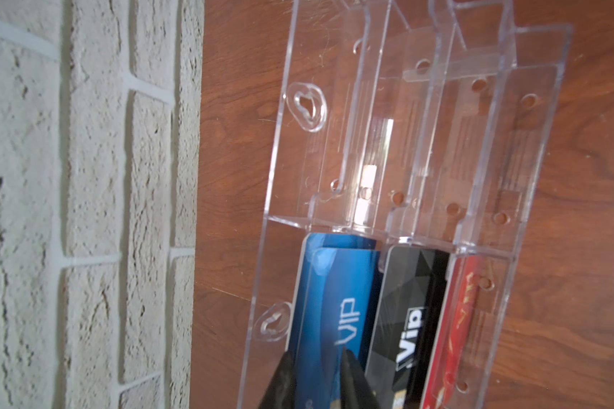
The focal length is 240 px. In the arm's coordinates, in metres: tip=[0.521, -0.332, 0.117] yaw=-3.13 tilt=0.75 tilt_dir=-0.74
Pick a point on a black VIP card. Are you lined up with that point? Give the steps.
Black VIP card: pixel (413, 315)
Where the gripper would land if it went straight down: (319, 357)
Gap right in the image ≈ 0.027 m
Gap up in the image ≈ 0.010 m
Image right, in the arm's axes = (cos(yaw), sin(yaw)) = (cos(-3.13), sin(-3.13)) = (-1.000, -0.012)
Image up, in the arm's axes = (-sin(yaw), cos(yaw)) = (0.012, -1.000)
Move = gap right × image right + gap up × image up = 0.027 × (-1.000, -0.012) + 0.010 × (0.012, -1.000) = (-0.027, -0.010) m
Target = tip + move = (0.521, -0.332) + (-0.027, -0.010) = (0.494, -0.342) m
Distance to move = √((-0.027)² + (-0.010)²) = 0.029 m
Lined up (within 0.02 m)? 0.029 ≥ 0.02, so no
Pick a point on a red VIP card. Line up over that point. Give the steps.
Red VIP card: pixel (461, 315)
Where the gripper would land if it went straight down: (319, 357)
Gap right in the image ≈ 0.043 m
Gap up in the image ≈ -0.002 m
Image right, in the arm's axes = (cos(yaw), sin(yaw)) = (cos(-3.13), sin(-3.13)) = (-1.000, -0.012)
Image up, in the arm's axes = (-sin(yaw), cos(yaw)) = (0.012, -1.000)
Move = gap right × image right + gap up × image up = 0.043 × (-1.000, -0.012) + (-0.002) × (0.012, -1.000) = (-0.043, 0.001) m
Target = tip + move = (0.521, -0.332) + (-0.043, 0.001) = (0.478, -0.331) m
Distance to move = √((-0.043)² + 0.001²) = 0.043 m
Lined up already (within 0.02 m)? 0.043 ≥ 0.02, so no
